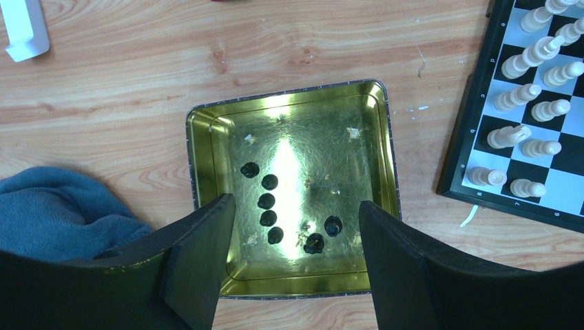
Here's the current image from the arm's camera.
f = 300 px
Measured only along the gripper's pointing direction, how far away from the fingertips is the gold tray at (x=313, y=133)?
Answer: roughly 13.1 cm
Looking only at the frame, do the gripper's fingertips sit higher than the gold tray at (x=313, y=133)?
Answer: no
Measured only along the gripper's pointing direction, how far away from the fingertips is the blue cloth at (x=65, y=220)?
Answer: roughly 4.8 cm
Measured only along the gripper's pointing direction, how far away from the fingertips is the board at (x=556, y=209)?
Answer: roughly 5.5 cm
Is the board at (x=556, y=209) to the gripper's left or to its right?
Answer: right
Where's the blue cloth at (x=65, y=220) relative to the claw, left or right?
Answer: left
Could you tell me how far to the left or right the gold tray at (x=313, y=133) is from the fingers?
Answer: right: 1.4 cm
